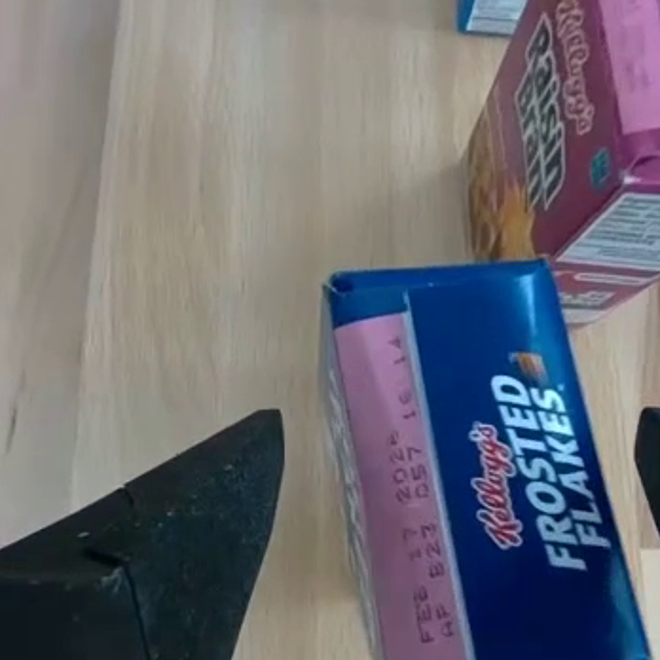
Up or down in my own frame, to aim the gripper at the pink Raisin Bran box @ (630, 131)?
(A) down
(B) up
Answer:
(B)
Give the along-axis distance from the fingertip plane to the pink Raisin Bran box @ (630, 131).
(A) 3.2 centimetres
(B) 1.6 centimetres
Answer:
(A)
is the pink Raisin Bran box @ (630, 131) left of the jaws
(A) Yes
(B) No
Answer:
(B)
